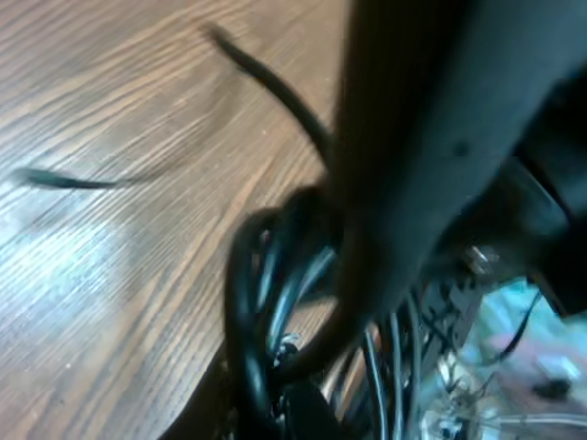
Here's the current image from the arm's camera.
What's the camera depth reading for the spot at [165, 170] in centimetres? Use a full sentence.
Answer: The range from the camera to the spot at [165, 170] is 32.7cm.
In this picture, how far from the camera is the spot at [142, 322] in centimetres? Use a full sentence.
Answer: From the viewpoint of this photo, the spot at [142, 322] is 28.7cm away.
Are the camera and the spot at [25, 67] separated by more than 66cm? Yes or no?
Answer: no
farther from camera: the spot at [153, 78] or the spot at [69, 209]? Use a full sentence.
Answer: Of the spot at [153, 78] and the spot at [69, 209], the more distant from the viewpoint is the spot at [153, 78].
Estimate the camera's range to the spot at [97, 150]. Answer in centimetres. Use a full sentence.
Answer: The distance between the lens and the spot at [97, 150] is 30.2cm.
